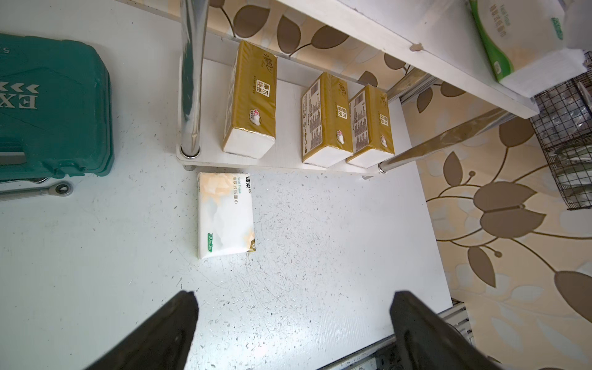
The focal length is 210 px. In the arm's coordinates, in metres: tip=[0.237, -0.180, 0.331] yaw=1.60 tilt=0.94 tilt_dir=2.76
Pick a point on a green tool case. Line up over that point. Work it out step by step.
Green tool case: at (56, 135)
Spot straight below the gripper: (206, 276)
Error right in the image ≈ -0.214 m
Error up in the image ≈ 0.167 m
Image right, in the arm's axes = (cos(yaw), sin(yaw)) = (cos(1.60), sin(1.60)) = (-0.029, 1.000)
Image up, in the arm's axes = (-sin(yaw), cos(yaw)) = (-1.000, -0.029)
Move = error right × image right + error up × image up = -0.214 × (-0.029, 1.000) + 0.167 × (-1.000, -0.029) = (-0.161, -0.219) m
Goal = tip + move = (0.237, -0.180) + (-0.161, -0.219) = (0.076, -0.399) m
Distance to move = √((-0.161)² + (-0.219)²) = 0.272 m
Lined up to begin with (within 0.02 m)? 0.272 ≥ 0.02, so no
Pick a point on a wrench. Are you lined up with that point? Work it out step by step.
Wrench: at (62, 188)
Spot straight below the gripper: (206, 276)
Error right in the image ≈ -0.214 m
Error up in the image ≈ 0.117 m
Image right, in the arm's axes = (cos(yaw), sin(yaw)) = (cos(1.60), sin(1.60)) = (-0.029, 1.000)
Image up, in the arm's axes = (-sin(yaw), cos(yaw)) = (-1.000, -0.029)
Move = error right × image right + error up × image up = -0.214 × (-0.029, 1.000) + 0.117 × (-1.000, -0.029) = (-0.111, -0.217) m
Goal = tip + move = (0.237, -0.180) + (-0.111, -0.217) = (0.126, -0.397) m
Distance to move = √((-0.111)² + (-0.217)²) = 0.244 m
Lined up (within 0.02 m)? 0.244 ≥ 0.02, so no
